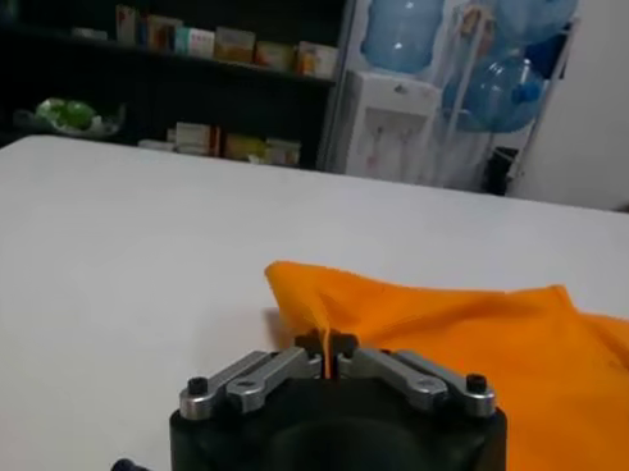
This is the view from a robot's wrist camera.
Which is nearer to the camera, would you say: the spot at <431, 251> or the spot at <121, 384>? Answer: the spot at <121, 384>
Which is nearer to the camera, would you say: the spot at <627, 151> or the spot at <595, 411>? Answer: the spot at <595, 411>
Which is nearer to the camera, would you say: the spot at <57, 415> or the spot at <510, 260>? Answer: the spot at <57, 415>
Report the depth value at the spot at <1, 243>. Use inches. Answer: about 12.4 in
Find the distance between the spot at <431, 251> and the spot at <627, 151>. Use inches. Answer: about 87.7 in
Kindly provide the distance between the spot at <595, 411> and the spot at <510, 260>. Use inches. Answer: about 8.9 in
Distance between the spot at <121, 384> and the spot at <1, 243> please
Use inches. Answer: about 7.3 in
